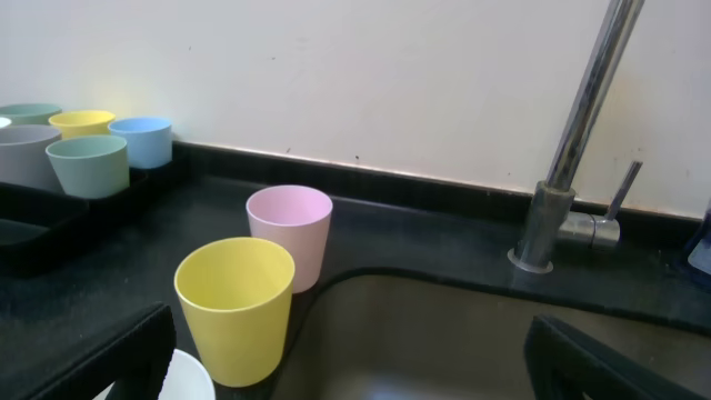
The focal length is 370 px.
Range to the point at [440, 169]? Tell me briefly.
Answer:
Depth: 0.484 meters.
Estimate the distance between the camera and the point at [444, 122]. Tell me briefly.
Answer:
0.457 meters from the camera.
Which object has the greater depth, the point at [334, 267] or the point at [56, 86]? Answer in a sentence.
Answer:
I think the point at [56, 86].
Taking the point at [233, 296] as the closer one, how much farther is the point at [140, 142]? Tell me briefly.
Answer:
by 0.185 meters
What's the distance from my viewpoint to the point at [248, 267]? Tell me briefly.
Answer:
0.271 meters from the camera.
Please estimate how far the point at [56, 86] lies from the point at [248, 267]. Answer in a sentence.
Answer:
They're about 0.517 meters apart.
